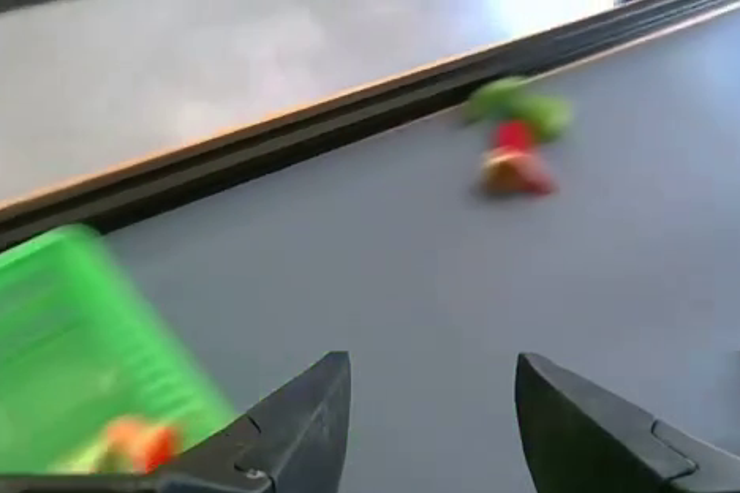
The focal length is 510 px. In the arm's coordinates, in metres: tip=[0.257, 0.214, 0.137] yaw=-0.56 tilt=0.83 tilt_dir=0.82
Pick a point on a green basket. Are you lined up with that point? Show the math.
Green basket: pixel (8, 353)
Spot straight below the gripper: (348, 467)
Error right in the picture ≈ -0.147 m
Error up in the picture ≈ 0.037 m
Picture right, in the arm's axes = (cos(yaw), sin(yaw)) = (cos(-0.56), sin(-0.56)) = (0.847, -0.531)
Picture up, in the arm's axes = (-sin(yaw), cos(yaw)) = (0.531, 0.847)
Move = error right · picture right + error up · picture up = -0.147 · (0.847, -0.531) + 0.037 · (0.531, 0.847) = (-0.105, 0.109) m
Goal = tip + move = (0.257, 0.214) + (-0.105, 0.109) = (0.152, 0.323) m
Length of the move = √((-0.105)² + 0.109²) = 0.151 m
Lined up (within 0.02 m)? 0.151 ≥ 0.02, so no
